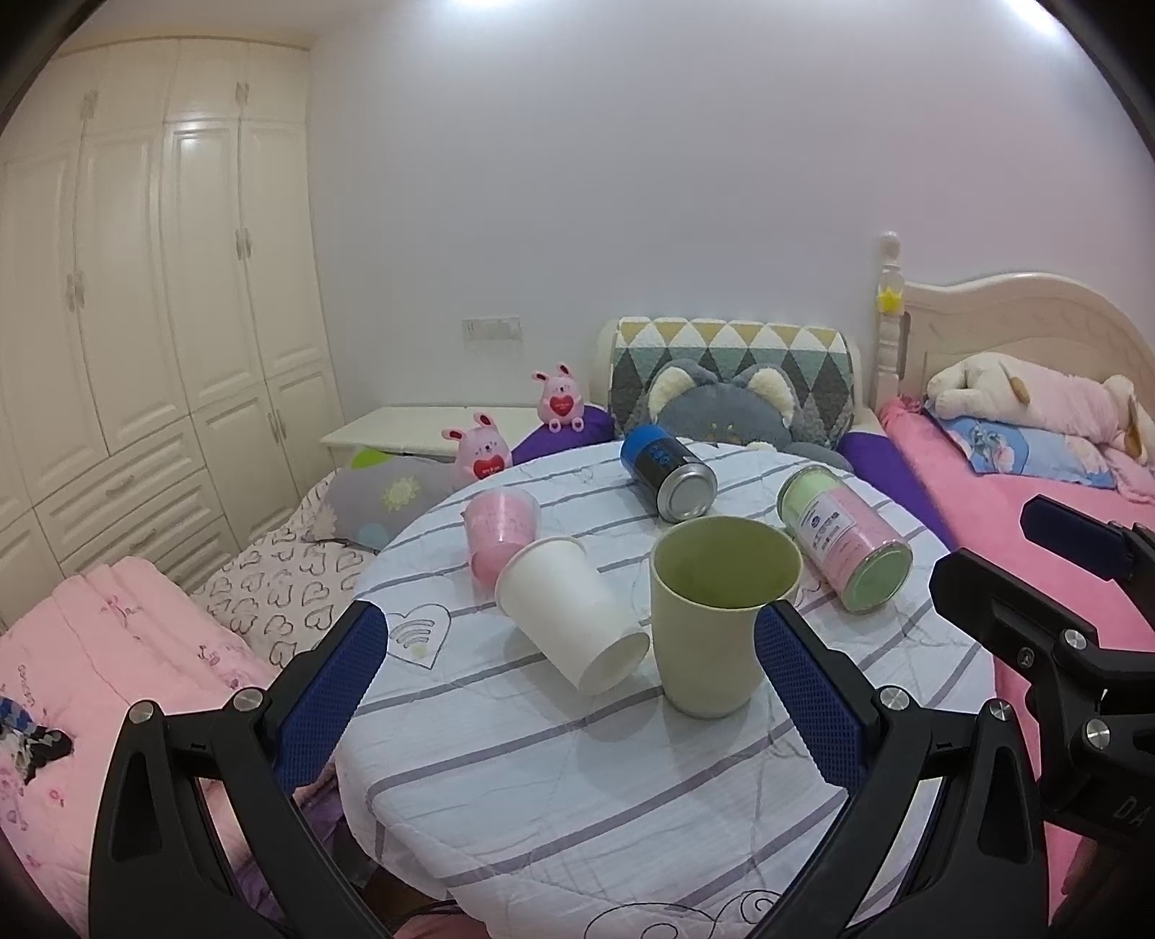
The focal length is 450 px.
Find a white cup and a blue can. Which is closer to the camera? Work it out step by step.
White cup: pixel (551, 591), depth ≈ 26.2 cm
Blue can: pixel (683, 487), depth ≈ 40.2 cm
Compare the depths: 26.2 < 40.2
Closer: white cup
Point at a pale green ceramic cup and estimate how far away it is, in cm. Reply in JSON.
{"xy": [715, 568], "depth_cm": 24.4}
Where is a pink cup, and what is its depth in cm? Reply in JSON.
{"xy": [499, 516], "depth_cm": 35.4}
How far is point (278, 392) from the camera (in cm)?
165.4
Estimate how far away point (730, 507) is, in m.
0.43
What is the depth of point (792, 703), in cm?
8.3
